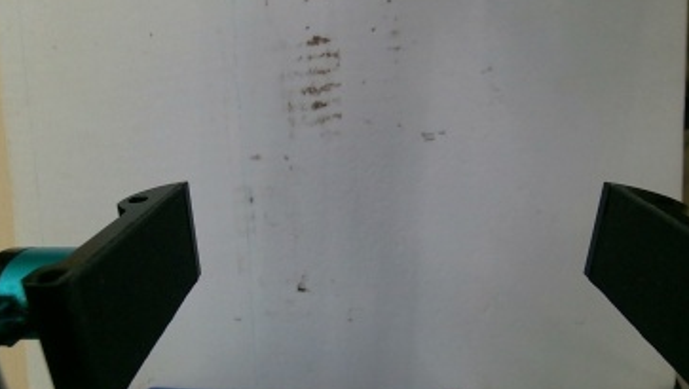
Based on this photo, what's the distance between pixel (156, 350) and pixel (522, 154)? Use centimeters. 31.7 cm
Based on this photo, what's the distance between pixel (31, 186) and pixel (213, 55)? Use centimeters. 19.0 cm
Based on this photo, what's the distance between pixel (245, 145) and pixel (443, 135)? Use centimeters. 14.3 cm
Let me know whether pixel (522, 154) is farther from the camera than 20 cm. yes
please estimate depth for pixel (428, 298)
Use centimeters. 29.5 cm
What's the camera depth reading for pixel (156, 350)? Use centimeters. 33.5 cm
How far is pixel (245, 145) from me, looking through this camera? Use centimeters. 30.7 cm
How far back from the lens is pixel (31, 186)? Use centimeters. 34.1 cm
